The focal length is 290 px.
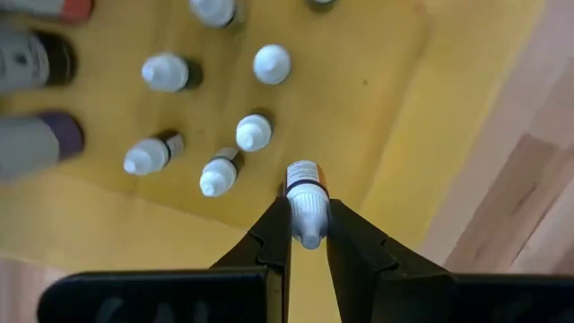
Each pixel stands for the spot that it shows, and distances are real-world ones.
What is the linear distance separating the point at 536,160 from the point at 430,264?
173mm

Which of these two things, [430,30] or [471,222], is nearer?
[430,30]

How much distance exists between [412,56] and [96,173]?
0.708ft

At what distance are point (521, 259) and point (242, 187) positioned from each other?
0.20 m

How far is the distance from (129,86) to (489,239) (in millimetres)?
257

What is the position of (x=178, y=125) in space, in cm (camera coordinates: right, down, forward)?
(-7.0, -2.5, 18.4)

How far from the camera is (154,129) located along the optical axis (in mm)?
185

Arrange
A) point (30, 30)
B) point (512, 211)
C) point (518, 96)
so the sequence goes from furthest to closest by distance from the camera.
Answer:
point (512, 211) → point (518, 96) → point (30, 30)

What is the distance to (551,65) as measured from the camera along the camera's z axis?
0.16 m

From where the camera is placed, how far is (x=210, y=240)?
8.20 inches

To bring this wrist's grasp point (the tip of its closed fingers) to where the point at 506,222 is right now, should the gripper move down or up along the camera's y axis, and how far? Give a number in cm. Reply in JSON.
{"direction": "down", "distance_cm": 2.1}

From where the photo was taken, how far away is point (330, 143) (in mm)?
183

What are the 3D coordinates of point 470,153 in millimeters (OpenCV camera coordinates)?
(114, -6, 181)

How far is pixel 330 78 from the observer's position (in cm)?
17.1

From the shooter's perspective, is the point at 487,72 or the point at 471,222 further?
the point at 471,222

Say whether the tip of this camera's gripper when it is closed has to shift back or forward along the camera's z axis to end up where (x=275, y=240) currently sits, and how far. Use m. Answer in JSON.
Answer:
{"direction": "back", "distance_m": 0.037}

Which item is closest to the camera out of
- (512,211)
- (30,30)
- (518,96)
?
(30,30)

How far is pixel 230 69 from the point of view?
0.565 feet

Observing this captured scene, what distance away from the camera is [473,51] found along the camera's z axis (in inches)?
6.43

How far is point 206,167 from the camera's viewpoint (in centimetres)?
15.3

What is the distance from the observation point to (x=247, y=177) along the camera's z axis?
192 mm

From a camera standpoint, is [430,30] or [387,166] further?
[387,166]

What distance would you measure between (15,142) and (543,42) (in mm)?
284

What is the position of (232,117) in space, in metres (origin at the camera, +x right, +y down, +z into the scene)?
(-0.035, -0.029, 0.181)

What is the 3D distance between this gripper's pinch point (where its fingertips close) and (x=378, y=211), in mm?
100

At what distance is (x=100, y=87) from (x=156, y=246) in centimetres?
11.5

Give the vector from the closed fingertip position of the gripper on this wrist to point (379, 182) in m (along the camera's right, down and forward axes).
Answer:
(0.049, -0.007, 0.080)
